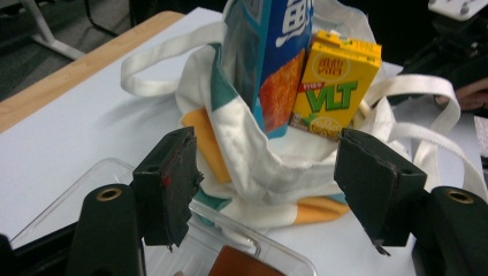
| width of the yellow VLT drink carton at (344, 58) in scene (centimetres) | 6.1 |
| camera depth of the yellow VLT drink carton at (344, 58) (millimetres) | 225 |
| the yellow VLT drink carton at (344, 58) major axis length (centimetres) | 10.7 |
